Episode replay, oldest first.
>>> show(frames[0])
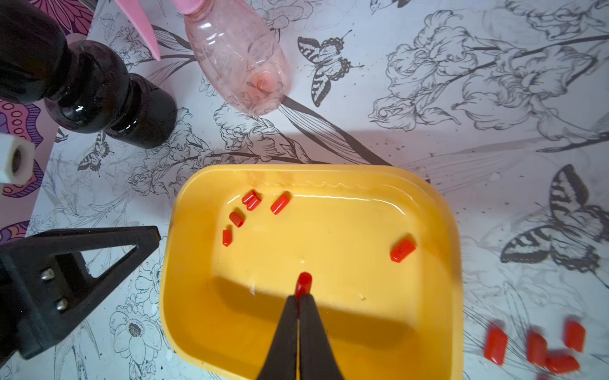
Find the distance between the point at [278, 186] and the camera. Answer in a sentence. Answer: The point at [278, 186] sits about 24.2 centimeters away.
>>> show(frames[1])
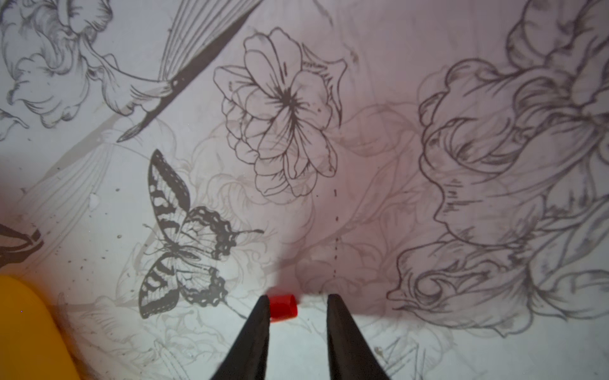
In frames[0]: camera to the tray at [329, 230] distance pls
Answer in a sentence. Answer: The camera is 22.6 centimeters from the tray at [329, 230].
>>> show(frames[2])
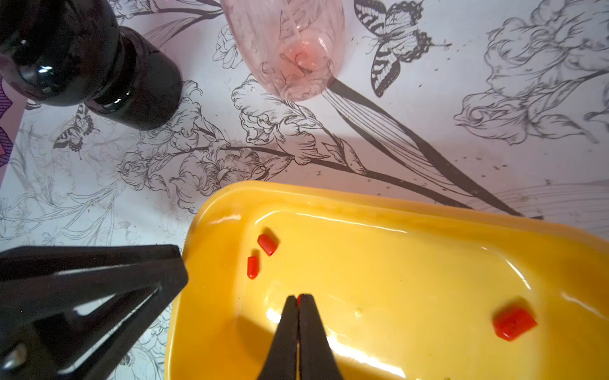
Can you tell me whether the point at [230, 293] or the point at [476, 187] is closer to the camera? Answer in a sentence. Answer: The nearer one is the point at [476, 187].
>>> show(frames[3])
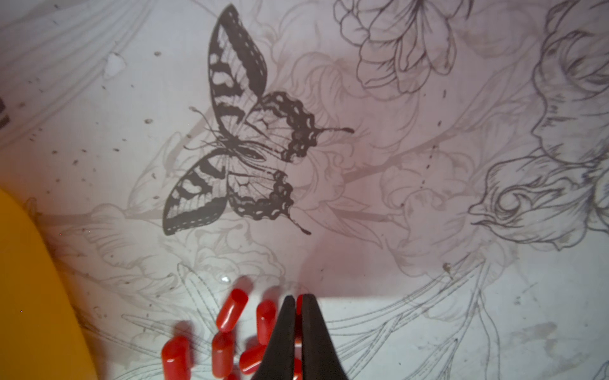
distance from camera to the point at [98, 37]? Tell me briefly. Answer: About 8.4 centimeters.
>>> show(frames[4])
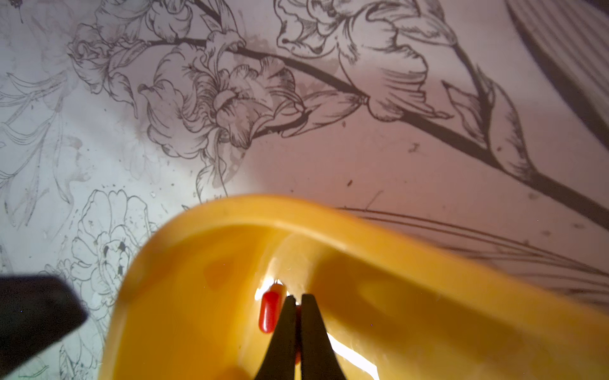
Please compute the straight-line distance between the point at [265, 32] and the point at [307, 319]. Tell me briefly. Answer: Around 12.9 centimeters, point to point.
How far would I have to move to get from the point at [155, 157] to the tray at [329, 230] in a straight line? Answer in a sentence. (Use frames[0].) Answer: They're about 28.8 centimeters apart.
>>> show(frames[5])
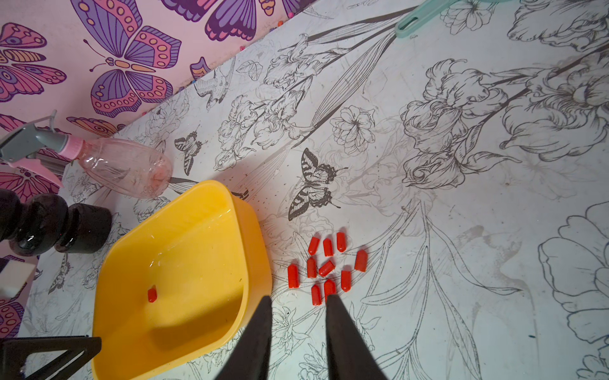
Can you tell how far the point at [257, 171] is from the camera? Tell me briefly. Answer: Roughly 31.4 centimeters.
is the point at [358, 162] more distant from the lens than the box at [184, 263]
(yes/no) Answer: No
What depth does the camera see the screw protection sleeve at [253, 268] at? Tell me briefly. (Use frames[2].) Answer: Estimated at 19.2 centimeters.
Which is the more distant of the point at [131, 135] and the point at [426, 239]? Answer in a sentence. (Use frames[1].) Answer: The point at [131, 135] is deeper.
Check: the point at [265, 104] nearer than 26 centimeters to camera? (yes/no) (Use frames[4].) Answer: Yes
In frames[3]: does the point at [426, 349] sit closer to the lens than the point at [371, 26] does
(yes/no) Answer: No
